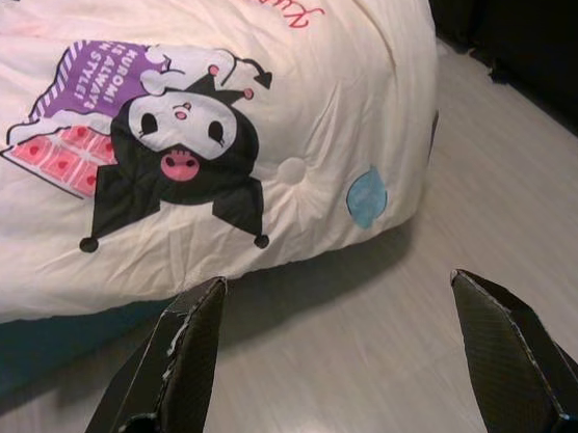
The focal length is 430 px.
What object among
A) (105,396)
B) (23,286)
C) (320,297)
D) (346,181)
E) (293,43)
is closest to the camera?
(105,396)

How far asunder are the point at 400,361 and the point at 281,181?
0.453 m

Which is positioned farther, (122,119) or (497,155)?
(497,155)

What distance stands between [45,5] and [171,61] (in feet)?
0.741

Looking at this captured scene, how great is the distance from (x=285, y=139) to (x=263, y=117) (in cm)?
3.9

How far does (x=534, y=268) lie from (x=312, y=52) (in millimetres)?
689

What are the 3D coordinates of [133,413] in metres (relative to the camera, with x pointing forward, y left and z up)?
(0.068, 0.024, -0.031)

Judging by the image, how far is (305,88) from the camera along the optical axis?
19.17 inches

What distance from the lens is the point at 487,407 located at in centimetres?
9.3

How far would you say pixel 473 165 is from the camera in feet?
3.405

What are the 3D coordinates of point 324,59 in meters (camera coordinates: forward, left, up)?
(0.497, -0.042, 0.182)

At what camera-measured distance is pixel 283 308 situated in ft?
2.824

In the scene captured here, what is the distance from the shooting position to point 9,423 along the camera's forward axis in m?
0.762

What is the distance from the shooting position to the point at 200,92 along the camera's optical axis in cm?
44.8

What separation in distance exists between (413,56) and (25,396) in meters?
0.854

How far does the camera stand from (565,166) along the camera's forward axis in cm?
100.6

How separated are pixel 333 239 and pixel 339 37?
0.858 ft

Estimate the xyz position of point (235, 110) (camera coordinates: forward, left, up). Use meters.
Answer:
(0.460, 0.056, 0.113)

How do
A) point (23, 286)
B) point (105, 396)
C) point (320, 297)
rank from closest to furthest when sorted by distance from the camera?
point (105, 396)
point (23, 286)
point (320, 297)

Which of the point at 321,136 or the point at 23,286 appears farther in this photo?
the point at 321,136

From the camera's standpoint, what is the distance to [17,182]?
0.405 metres

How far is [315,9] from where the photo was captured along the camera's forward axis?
51.3cm

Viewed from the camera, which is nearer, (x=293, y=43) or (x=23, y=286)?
(x=23, y=286)
